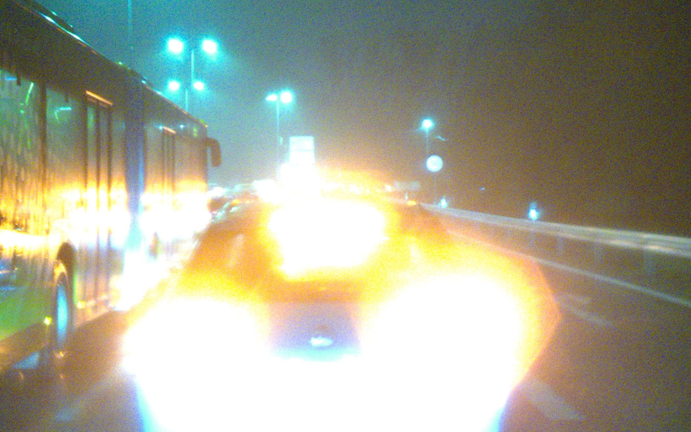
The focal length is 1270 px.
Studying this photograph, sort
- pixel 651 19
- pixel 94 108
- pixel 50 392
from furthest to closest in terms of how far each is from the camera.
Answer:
1. pixel 651 19
2. pixel 94 108
3. pixel 50 392

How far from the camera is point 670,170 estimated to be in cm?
3959

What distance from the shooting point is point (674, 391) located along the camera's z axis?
32.8ft

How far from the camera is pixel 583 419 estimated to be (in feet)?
28.3

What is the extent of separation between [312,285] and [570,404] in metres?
4.23

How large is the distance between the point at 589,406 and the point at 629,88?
31368 millimetres

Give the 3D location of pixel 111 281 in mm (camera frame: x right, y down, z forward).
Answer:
(-2233, 625, 12122)

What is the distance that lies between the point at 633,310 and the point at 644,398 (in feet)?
22.5

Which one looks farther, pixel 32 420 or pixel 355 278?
pixel 32 420

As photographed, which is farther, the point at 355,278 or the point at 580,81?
the point at 580,81

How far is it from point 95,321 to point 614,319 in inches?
272

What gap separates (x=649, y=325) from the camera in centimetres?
1500

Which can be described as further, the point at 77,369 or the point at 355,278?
the point at 77,369

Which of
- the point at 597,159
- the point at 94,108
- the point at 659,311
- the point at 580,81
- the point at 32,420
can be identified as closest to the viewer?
the point at 32,420

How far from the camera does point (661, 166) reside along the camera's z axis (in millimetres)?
37587

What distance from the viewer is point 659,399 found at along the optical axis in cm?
955

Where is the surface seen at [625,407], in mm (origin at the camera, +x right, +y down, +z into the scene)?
(2027, 1380, 9214)

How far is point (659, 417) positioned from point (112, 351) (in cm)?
540

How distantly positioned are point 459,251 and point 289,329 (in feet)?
2.97

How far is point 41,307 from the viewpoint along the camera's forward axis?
359 inches

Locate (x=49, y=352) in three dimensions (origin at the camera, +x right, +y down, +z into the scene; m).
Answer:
(-2.19, 1.00, 9.38)

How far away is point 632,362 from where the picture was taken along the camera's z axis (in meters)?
11.8

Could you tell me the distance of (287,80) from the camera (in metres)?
5.44
